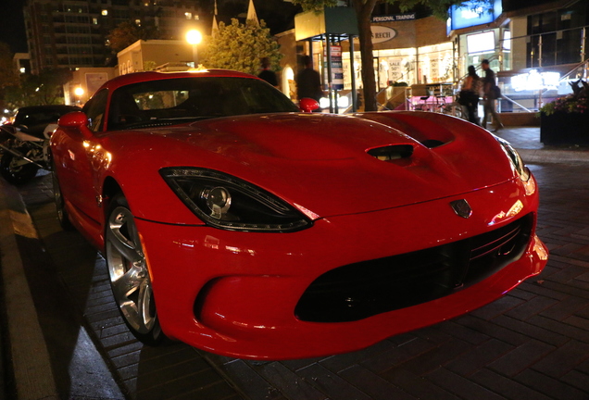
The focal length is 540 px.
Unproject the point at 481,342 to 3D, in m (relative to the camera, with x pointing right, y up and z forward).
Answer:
(0.89, -0.67, 2.55)

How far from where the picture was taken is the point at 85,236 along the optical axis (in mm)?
3889

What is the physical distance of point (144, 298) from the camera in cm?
260

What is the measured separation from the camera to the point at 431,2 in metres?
15.7

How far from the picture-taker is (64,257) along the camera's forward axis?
4.50 meters

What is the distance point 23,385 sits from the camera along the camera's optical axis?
236 centimetres

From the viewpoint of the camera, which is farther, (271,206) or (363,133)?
(363,133)

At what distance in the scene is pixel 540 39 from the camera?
16984mm

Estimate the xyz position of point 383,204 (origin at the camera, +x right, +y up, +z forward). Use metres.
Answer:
(0.35, -0.02, 2.14)

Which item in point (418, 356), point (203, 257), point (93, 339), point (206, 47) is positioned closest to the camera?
point (203, 257)

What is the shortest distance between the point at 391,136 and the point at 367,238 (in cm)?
91

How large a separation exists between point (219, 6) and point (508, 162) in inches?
1745

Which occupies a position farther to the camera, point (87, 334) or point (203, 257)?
point (87, 334)

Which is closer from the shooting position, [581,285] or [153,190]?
[153,190]

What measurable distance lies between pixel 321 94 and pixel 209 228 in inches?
324

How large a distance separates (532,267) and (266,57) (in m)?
8.21

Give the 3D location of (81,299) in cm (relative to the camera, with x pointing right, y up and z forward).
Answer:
(-140, -65, 352)

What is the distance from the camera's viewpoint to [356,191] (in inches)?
85.8

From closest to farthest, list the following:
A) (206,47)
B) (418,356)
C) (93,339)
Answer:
(418,356), (93,339), (206,47)

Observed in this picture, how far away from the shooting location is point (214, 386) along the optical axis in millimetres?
2322

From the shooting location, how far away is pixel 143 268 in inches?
102

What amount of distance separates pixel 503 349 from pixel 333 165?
3.78 ft

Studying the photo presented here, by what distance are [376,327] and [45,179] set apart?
9.76m
